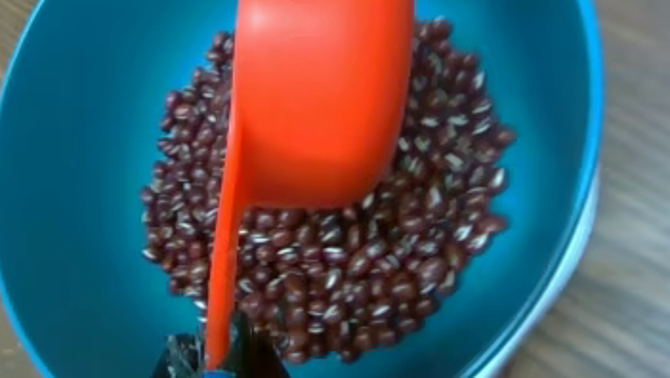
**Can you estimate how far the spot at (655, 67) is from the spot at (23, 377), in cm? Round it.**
29 cm

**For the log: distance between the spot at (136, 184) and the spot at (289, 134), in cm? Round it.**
13 cm

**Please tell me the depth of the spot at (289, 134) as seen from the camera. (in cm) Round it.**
10 cm

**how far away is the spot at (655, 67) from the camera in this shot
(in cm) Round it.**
22 cm

